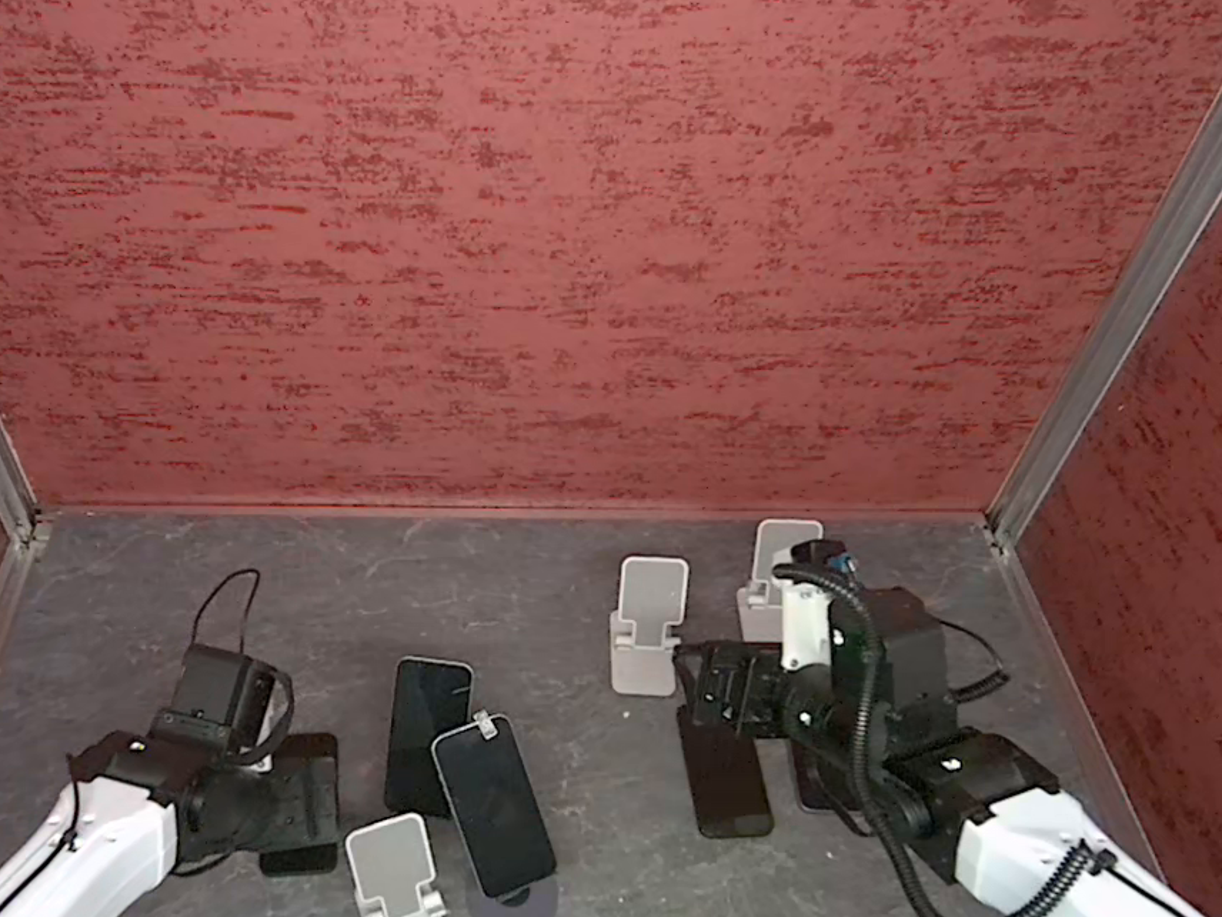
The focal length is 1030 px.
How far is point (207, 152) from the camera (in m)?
0.921
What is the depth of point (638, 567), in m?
1.037
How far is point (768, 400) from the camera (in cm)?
113.5
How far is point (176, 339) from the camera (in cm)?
107.1
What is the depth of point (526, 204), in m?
0.946
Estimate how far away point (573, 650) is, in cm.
111.1
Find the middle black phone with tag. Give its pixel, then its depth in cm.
(725, 776), 101.4 cm
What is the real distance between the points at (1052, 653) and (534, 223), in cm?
75.9
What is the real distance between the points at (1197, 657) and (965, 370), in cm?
36.4
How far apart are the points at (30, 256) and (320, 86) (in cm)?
34.3
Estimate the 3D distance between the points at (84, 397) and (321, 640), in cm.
37.3
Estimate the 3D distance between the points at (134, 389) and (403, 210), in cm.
36.8
